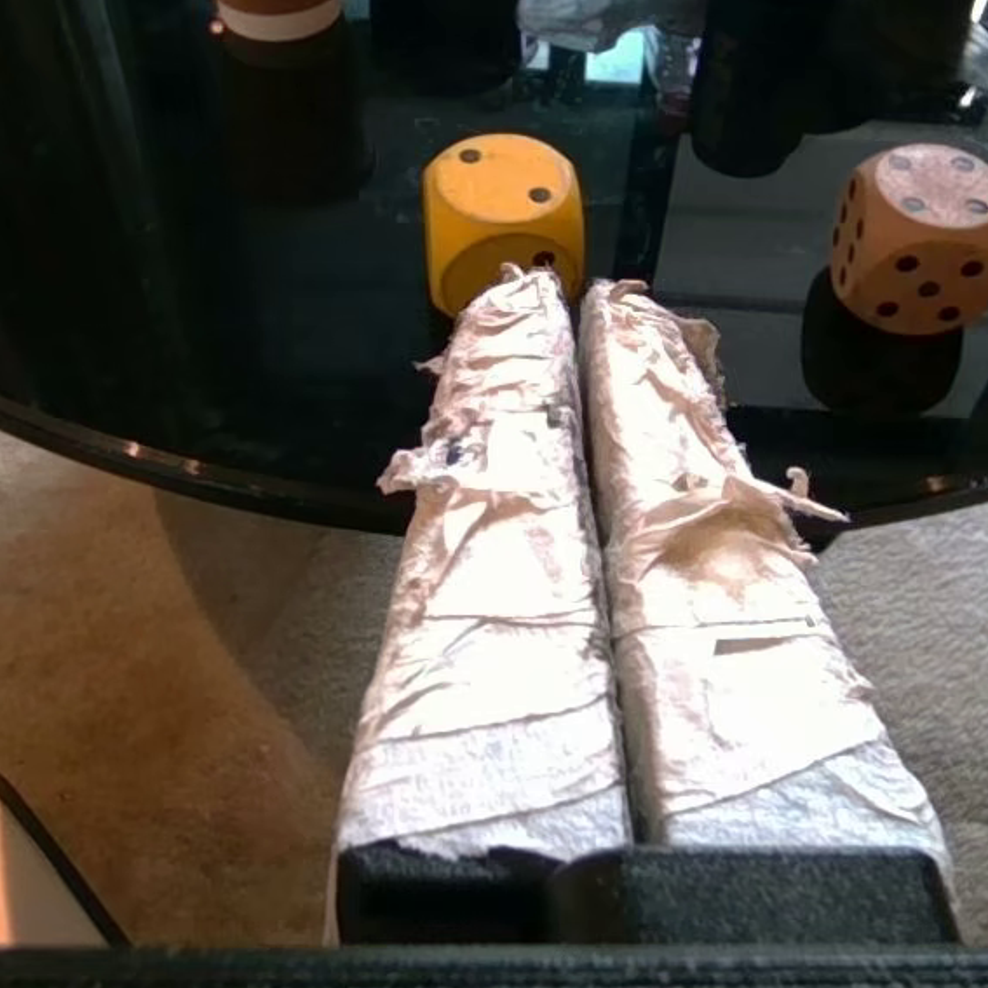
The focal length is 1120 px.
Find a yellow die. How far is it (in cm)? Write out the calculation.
Pixel: (502, 215)
Endpoints: (423, 231), (585, 217)
Apparent span = √((585 − 423)² + (231 − 217)²) = 163 px
Actual span ≈ 5.4 cm
Distance = focal length × actual span ÷ apparent span = 1120 × 5.4 ÷ 163 = 37.1 cm
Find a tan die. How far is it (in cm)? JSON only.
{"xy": [920, 237], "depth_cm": 36.4}
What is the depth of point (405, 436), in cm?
36.8
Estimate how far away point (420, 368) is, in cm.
38.6
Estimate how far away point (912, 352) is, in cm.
39.6
